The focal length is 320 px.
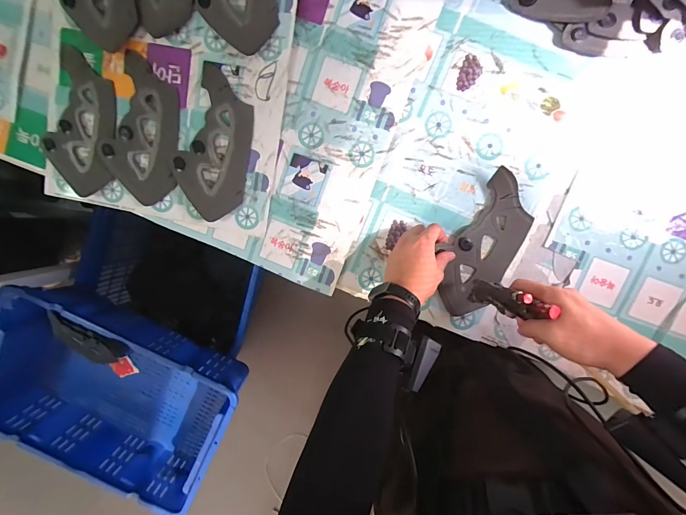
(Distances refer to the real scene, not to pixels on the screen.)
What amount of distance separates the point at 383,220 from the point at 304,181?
0.141 m

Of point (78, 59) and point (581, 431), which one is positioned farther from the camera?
point (78, 59)

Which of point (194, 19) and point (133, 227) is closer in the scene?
point (194, 19)

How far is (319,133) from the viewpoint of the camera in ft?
1.663

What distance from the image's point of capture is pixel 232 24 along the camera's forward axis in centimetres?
48.6

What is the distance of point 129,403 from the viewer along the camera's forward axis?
1.054 m

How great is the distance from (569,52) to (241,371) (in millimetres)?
1016

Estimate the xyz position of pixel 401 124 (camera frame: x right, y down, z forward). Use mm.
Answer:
(90, -205, 496)

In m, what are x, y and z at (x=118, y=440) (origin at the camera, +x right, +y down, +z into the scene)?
(-0.701, 0.570, 1.002)

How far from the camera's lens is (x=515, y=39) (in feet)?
1.535

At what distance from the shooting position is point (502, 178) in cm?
47.8

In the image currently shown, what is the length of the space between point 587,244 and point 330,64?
0.485 metres

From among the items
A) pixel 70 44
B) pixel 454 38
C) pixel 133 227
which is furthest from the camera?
pixel 133 227

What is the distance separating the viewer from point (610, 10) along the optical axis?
443 mm

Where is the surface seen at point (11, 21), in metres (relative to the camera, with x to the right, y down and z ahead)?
(-0.554, -0.394, 0.537)

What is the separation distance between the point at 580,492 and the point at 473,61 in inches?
21.01

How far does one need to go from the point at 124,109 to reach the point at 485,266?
25.42 inches

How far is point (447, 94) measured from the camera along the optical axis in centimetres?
48.7

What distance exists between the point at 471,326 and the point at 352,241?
0.798ft

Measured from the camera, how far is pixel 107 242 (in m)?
1.073

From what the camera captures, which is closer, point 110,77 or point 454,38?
point 454,38

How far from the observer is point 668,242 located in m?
0.495

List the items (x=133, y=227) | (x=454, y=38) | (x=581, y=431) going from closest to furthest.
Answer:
(x=581, y=431) → (x=454, y=38) → (x=133, y=227)
